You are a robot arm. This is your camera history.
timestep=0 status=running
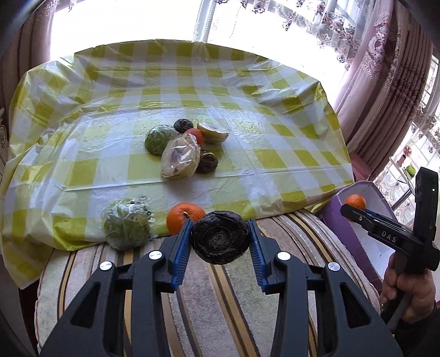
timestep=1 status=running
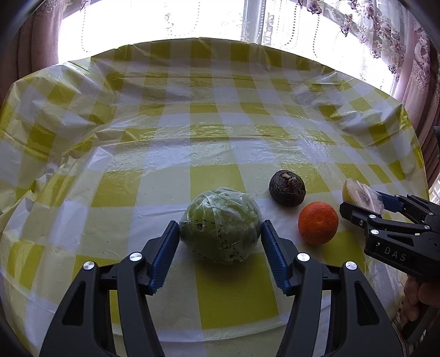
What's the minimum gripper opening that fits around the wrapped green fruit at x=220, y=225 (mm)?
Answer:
Maybe 53 mm.
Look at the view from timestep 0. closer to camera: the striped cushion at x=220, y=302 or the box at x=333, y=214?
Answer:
That would be the striped cushion.
